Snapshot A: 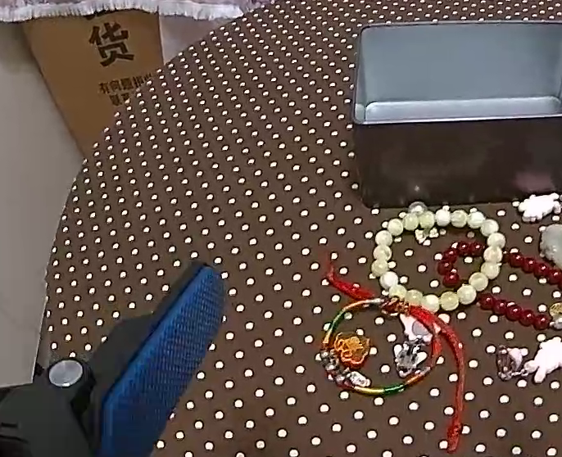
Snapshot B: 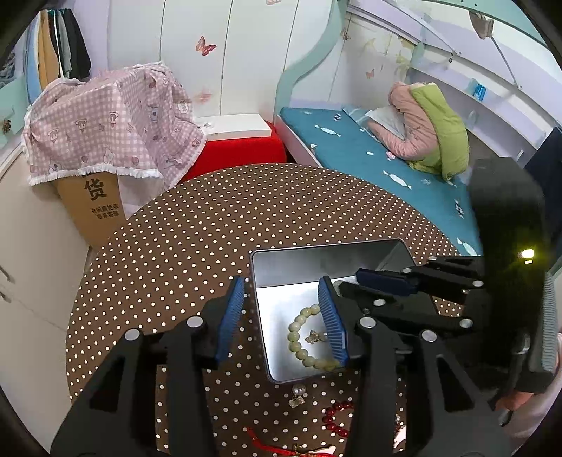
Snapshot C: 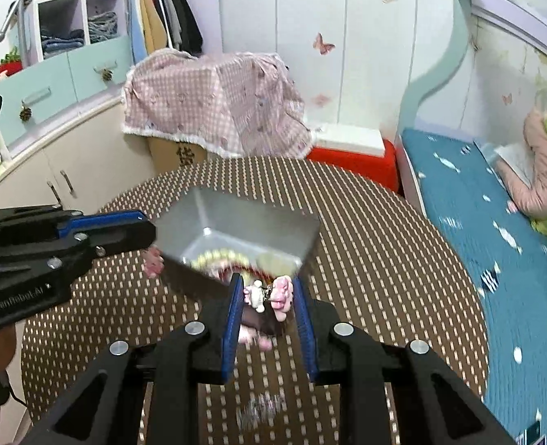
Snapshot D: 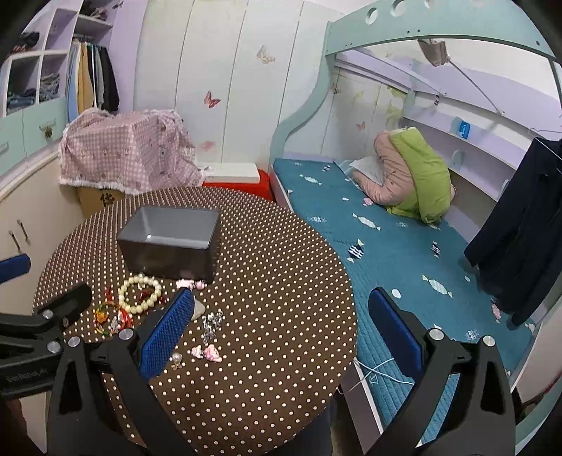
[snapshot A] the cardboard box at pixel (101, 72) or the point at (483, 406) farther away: cardboard box at pixel (101, 72)
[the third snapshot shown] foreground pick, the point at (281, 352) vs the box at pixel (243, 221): point at (281, 352)
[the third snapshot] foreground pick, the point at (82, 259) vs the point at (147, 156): point at (82, 259)
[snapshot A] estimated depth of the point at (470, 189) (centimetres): 26.9
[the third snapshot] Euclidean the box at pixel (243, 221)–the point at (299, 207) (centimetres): 10.0
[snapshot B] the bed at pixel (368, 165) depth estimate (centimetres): 98.0
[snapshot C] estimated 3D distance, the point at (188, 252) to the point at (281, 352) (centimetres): 15.5
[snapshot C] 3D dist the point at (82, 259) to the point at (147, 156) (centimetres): 118.3
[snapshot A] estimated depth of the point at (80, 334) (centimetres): 28.1
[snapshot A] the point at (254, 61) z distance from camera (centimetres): 40.7
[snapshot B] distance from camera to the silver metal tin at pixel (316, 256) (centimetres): 17.4
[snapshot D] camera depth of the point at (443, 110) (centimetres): 115.1
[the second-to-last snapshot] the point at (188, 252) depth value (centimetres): 27.9
